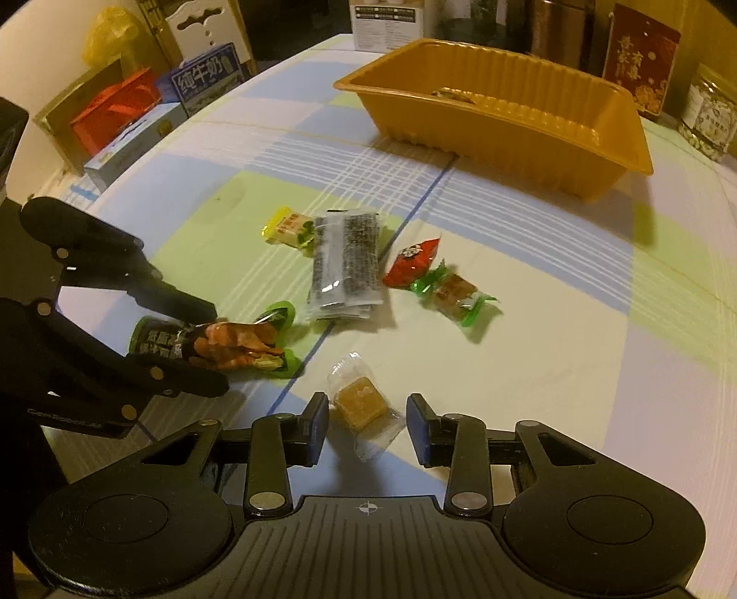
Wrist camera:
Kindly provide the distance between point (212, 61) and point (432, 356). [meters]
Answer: 0.952m.
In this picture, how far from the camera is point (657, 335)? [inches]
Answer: 6.8in.
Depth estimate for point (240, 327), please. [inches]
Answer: 7.1in.
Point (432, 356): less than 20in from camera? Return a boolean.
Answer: True
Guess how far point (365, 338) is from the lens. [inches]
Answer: 7.7in.
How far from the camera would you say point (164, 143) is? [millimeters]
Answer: 367mm.
